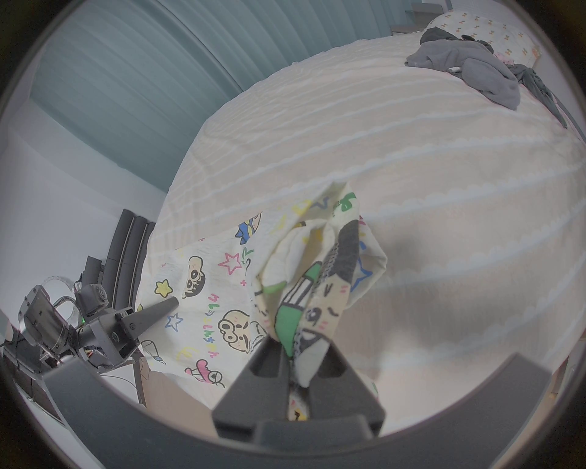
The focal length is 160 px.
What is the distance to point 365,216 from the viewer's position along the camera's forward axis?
176 millimetres

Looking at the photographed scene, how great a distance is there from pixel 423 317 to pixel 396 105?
0.344m

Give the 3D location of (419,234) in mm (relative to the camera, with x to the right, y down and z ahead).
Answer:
(134, 0, 139)

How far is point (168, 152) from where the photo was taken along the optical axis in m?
1.305

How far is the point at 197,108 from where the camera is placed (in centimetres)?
100.8

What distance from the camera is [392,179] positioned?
0.173 meters

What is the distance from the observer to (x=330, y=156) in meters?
0.236

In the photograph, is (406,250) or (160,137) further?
(160,137)

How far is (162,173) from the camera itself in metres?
1.534

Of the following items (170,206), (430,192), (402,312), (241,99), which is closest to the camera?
(402,312)

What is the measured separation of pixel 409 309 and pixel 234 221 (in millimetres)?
289

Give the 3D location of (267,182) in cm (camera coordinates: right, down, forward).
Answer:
(-4.6, -9.7, 28.3)

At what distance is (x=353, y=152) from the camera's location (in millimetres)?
218

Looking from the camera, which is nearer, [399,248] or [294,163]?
[399,248]

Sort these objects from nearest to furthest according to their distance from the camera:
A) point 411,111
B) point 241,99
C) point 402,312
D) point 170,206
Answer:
1. point 402,312
2. point 411,111
3. point 170,206
4. point 241,99

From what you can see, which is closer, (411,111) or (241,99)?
(411,111)

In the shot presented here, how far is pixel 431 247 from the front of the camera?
0.424ft

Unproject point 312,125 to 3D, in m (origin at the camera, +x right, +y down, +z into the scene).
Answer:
(0.042, -0.229, 0.291)

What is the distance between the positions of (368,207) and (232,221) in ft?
0.768

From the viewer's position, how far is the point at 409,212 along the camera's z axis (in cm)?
15.2

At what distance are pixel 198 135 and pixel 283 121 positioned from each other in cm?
86.2

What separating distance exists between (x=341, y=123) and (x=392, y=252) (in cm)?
25.2

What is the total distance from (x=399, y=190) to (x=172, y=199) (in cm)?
75.0
